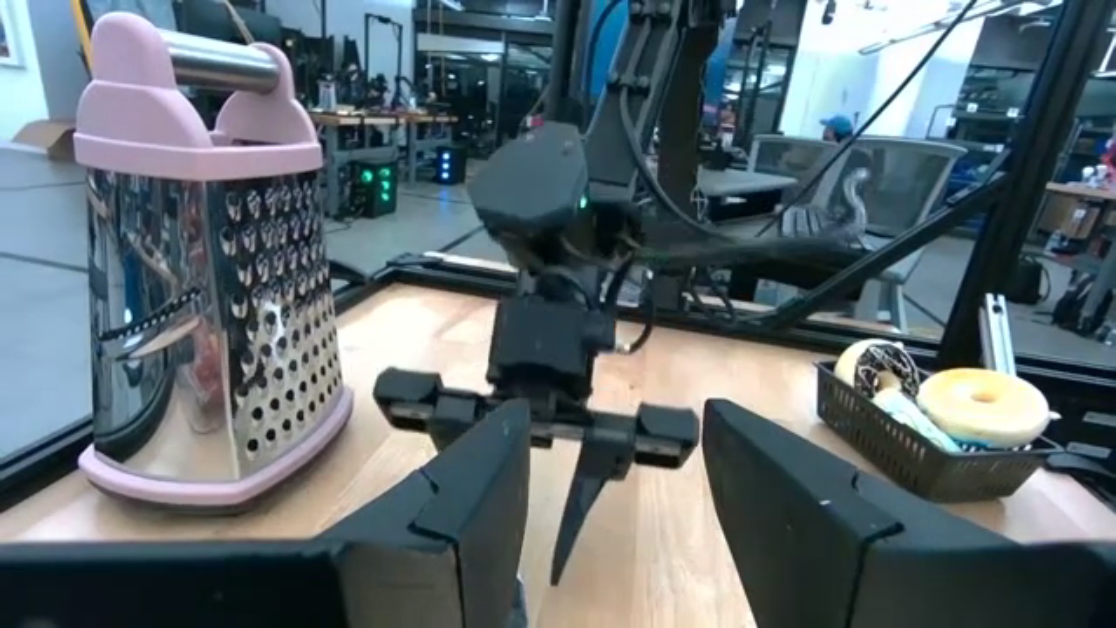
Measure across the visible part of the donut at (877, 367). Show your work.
Physical size ≈ 7.1 cm
Edges: (836, 368), (916, 368)
Size in the image = 916 - 836 = 80 px
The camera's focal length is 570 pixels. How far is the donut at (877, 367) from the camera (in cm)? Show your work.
Depth = focal length · physical size / size in the image = 570 · 7.1 / 80 = 50.6 cm
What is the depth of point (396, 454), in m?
0.402
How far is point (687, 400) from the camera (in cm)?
53.6
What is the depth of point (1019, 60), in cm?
377.4
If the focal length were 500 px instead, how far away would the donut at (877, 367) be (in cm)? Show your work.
Depth = focal length · physical size / size in the image = 500 · 7.1 / 80 = 44.4 cm
